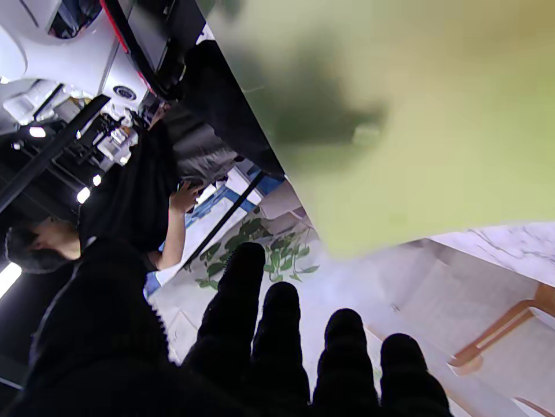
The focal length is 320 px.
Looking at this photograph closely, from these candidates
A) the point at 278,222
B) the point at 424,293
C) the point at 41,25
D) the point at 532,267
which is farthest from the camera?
the point at 278,222

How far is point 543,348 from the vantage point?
1.434 ft

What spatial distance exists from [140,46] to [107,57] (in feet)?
0.062

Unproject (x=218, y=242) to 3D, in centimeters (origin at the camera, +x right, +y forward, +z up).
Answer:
(-17.3, 92.4, -10.2)

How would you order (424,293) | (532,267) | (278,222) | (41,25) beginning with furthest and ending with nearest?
(278,222)
(424,293)
(532,267)
(41,25)

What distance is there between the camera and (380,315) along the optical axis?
0.585m

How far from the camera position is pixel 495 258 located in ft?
1.406

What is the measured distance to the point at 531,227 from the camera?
0.329 meters

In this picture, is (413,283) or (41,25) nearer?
(41,25)

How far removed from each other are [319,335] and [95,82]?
0.578 metres

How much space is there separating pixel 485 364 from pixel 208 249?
67.5 cm

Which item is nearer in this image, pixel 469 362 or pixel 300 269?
pixel 469 362

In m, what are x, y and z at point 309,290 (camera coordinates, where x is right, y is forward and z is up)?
(0.068, 0.663, -0.173)

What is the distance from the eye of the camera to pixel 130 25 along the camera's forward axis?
0.165m

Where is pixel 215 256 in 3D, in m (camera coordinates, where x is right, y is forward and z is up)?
(-0.165, 0.831, -0.129)

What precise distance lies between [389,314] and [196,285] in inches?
18.57

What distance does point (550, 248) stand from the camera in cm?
33.3

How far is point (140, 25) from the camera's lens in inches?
6.55

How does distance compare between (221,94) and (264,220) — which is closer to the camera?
(221,94)

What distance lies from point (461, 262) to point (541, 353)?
0.540 ft

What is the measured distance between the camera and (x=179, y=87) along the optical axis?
19.8cm

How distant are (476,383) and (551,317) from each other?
0.466ft

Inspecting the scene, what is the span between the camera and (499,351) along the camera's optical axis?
46.3 centimetres
